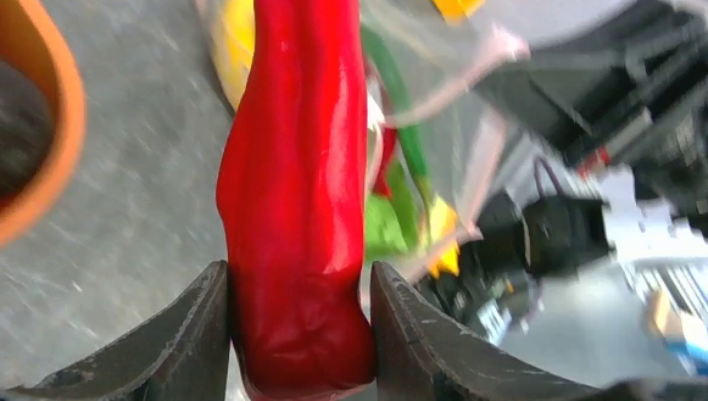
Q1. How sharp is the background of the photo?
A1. It's quite blurry.

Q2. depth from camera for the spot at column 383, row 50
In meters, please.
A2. 0.327

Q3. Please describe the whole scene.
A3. Two dark gripper fingers reach up from the bottom edge and pinch a glossy red object. Below it is a mottled grey surface, with part of an orange-rimmed round item on the left and a cluster of yellow, green and red things behind the red object. Dark equipment and cables fill the blurry right side.

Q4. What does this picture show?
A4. A dark two-fingered gripper holds a shiny red object above a grey surface, with a blurry background of colourful items and dark equipment.

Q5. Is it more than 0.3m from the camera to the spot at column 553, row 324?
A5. Yes.

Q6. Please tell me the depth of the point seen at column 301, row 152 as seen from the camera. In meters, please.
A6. 0.137

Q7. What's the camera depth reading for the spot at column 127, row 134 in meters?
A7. 0.414

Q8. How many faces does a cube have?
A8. Six.

